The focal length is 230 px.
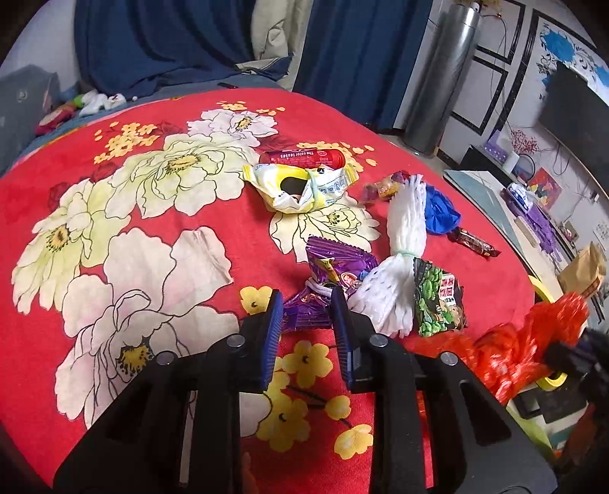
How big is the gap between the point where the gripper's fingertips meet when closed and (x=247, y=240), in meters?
0.066

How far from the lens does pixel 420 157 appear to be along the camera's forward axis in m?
2.057

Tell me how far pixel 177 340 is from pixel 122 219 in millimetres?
117

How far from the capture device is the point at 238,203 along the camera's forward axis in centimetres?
18.6

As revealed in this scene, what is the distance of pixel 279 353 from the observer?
11.9 centimetres

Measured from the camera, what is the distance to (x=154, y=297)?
121 millimetres

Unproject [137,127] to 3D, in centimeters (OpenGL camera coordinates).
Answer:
(-24.9, 17.0, -25.2)

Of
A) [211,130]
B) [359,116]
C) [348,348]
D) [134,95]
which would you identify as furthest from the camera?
[359,116]

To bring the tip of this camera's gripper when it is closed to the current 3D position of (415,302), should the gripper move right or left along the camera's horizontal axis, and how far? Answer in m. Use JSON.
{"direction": "right", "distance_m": 0.066}

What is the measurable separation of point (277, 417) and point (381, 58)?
224.6cm

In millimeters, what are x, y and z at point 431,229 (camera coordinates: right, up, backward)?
(139, 13, -230)

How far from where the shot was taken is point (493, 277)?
204 mm

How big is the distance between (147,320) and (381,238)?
19.9 centimetres

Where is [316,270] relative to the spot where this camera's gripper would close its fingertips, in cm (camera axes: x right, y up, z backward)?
(0.7, 1.9, -0.3)

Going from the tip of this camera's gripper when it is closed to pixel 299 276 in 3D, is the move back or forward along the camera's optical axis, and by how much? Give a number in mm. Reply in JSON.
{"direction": "forward", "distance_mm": 30}

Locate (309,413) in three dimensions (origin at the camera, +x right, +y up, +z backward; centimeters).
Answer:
(0.3, -9.0, -9.9)

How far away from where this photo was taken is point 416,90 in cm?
184.8

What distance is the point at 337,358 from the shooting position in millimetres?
124

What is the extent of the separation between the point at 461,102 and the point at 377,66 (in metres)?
0.995

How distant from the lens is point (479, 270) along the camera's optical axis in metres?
0.207

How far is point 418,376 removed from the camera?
0.061m

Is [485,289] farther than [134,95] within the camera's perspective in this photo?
No

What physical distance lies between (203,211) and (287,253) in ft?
0.239

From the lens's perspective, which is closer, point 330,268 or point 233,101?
point 330,268

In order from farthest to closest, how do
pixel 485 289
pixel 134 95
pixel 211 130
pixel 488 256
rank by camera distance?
pixel 134 95 > pixel 211 130 > pixel 488 256 > pixel 485 289

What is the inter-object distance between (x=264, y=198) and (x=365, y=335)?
13.1cm

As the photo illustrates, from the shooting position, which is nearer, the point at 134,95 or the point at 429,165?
the point at 134,95
